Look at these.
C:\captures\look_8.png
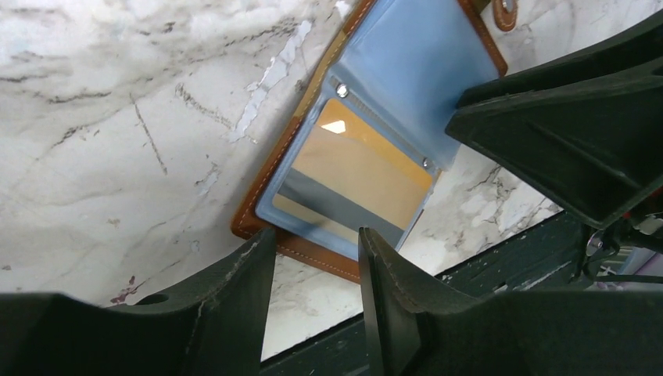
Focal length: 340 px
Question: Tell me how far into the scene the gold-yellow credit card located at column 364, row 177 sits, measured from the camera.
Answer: Maybe 168 millimeters.

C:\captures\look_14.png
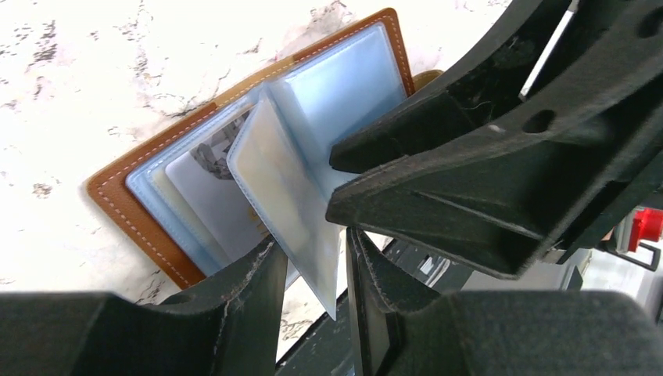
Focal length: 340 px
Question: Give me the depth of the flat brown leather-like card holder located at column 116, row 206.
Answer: About 125 millimeters.

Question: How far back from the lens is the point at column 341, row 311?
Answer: The point at column 341, row 311 sits about 231 millimeters away.

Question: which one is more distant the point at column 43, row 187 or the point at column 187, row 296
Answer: The point at column 43, row 187 lies farther out.

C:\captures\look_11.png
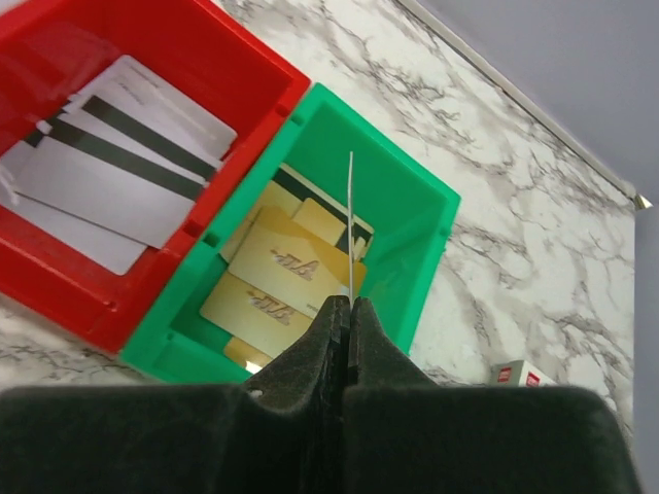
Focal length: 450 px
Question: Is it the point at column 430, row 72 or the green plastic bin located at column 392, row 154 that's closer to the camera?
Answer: The green plastic bin located at column 392, row 154 is closer.

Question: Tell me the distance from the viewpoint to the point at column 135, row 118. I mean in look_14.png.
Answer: The depth is 126 millimeters.

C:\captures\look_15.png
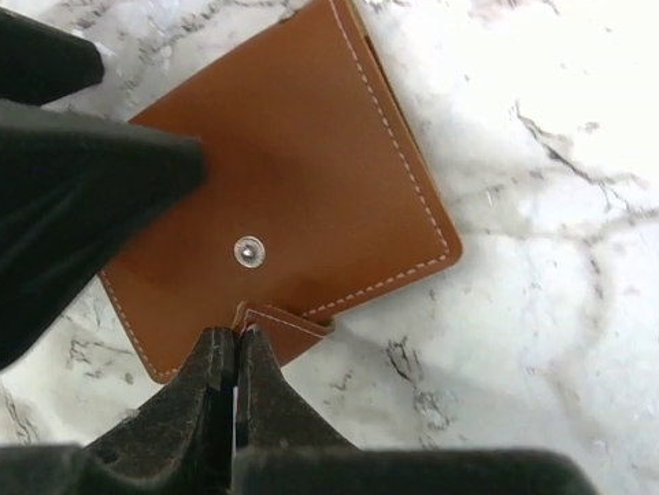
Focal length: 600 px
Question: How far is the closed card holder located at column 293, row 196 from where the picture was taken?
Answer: The closed card holder located at column 293, row 196 sits about 162 millimeters away.

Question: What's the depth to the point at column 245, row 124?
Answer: Roughly 164 millimeters from the viewpoint.

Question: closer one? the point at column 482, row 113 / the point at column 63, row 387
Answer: The point at column 482, row 113.

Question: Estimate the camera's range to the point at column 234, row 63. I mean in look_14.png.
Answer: 147 millimeters, roughly.

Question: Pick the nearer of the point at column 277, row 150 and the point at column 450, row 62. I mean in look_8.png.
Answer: The point at column 277, row 150 sits closer.

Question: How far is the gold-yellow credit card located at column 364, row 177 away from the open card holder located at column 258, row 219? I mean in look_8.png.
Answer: Best guess: 55 millimeters.

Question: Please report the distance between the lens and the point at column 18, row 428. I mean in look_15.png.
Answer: It's about 228 millimeters away.

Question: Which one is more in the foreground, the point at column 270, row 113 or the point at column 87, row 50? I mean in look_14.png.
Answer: That would be the point at column 87, row 50.

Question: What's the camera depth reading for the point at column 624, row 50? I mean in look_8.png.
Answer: Close to 145 millimeters.

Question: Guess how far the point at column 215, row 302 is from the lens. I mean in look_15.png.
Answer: Roughly 171 millimeters.

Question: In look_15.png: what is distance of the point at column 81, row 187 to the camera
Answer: 130 millimeters from the camera.

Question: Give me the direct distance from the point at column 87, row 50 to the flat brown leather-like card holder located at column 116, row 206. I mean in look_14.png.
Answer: 54 millimeters

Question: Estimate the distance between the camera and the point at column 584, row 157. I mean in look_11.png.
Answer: Around 535 millimeters.

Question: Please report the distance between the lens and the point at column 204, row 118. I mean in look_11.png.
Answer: 311 millimeters from the camera.

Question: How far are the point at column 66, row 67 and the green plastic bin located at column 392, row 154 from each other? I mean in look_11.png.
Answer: Looks like 188 millimeters.

